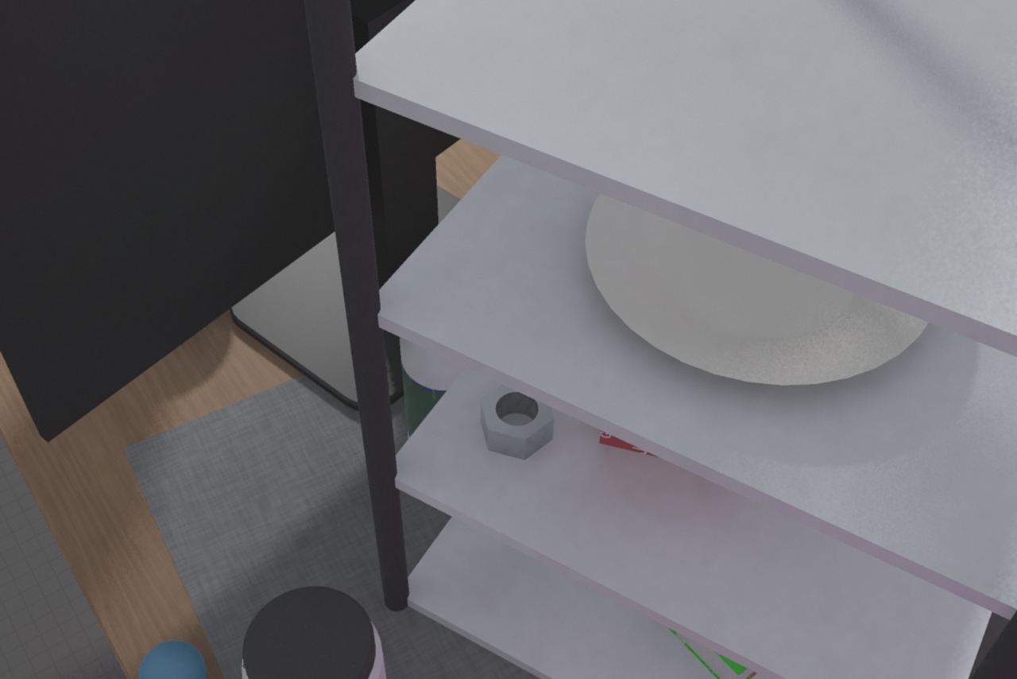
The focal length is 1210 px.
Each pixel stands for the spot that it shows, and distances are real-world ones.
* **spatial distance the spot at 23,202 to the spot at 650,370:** 34.3 centimeters
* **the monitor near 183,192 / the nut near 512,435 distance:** 25.0 centimeters
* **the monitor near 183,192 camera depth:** 73.0 centimeters
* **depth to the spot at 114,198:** 68.8 centimeters
